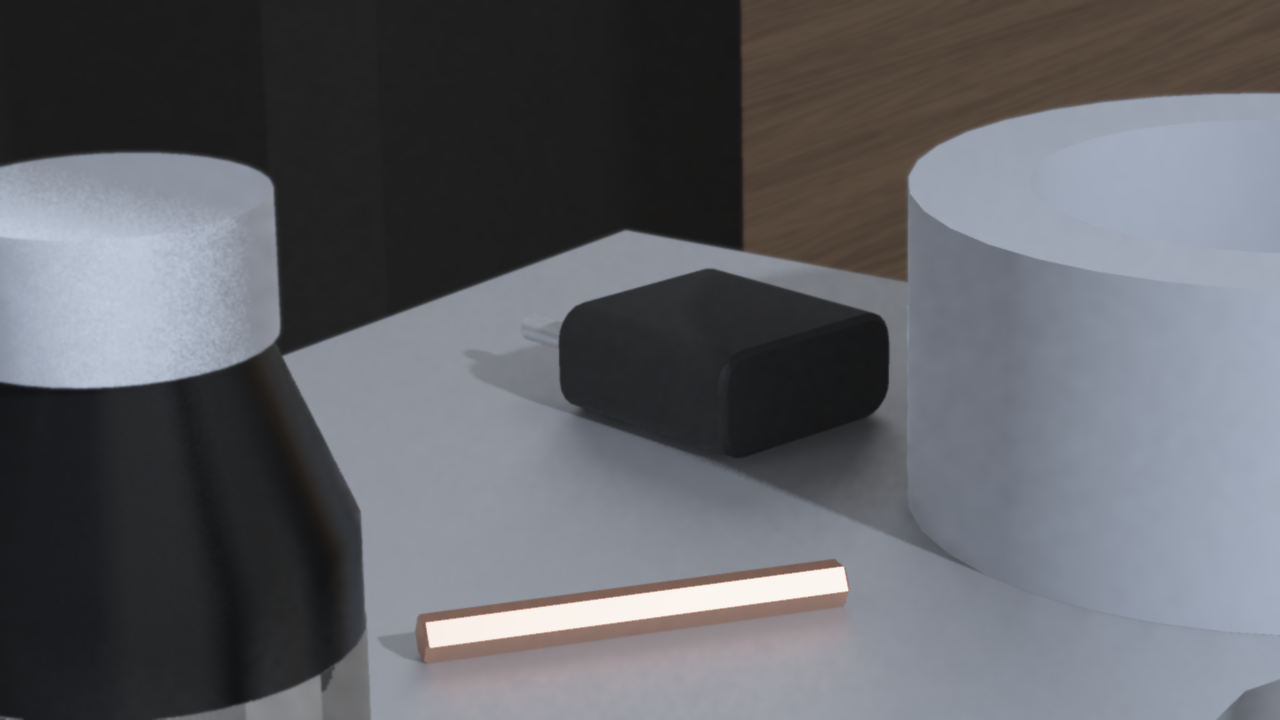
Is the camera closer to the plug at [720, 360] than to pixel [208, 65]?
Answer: Yes.
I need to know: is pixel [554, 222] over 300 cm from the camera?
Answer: No.
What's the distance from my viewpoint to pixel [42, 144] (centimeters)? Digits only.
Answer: 258
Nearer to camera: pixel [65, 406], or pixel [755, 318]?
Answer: pixel [65, 406]
